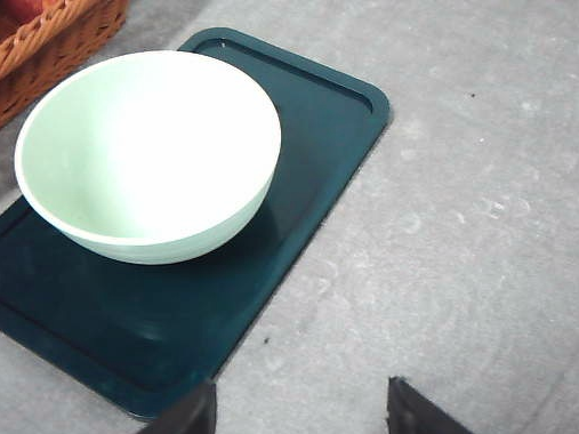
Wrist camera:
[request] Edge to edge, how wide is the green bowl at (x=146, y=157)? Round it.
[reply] 13 centimeters
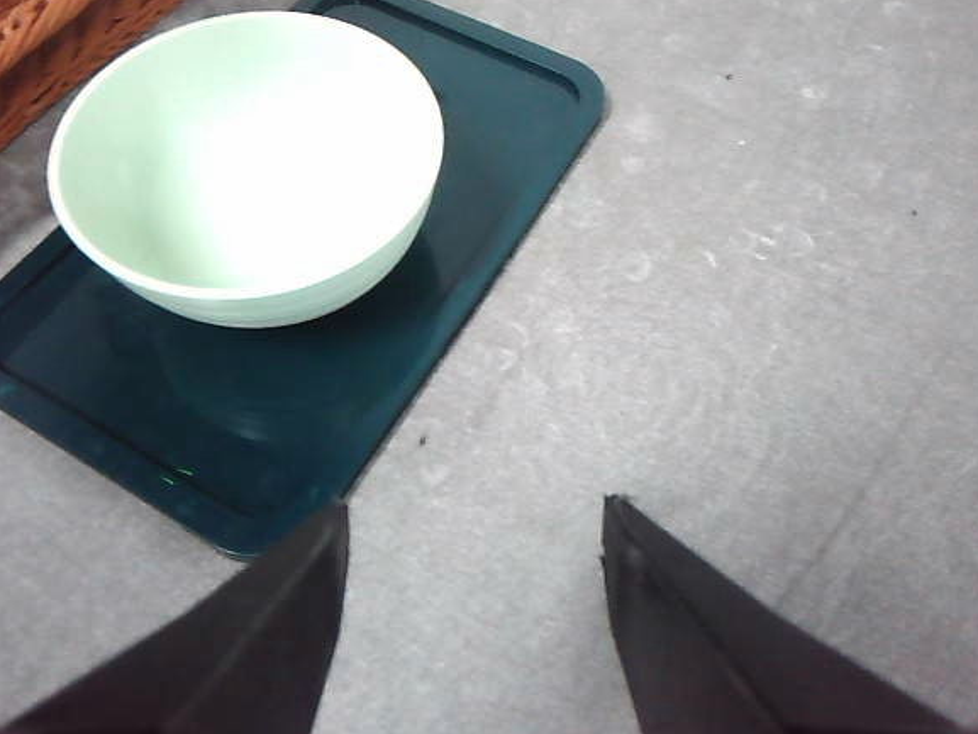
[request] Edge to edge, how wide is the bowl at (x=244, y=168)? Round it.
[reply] 13 centimeters
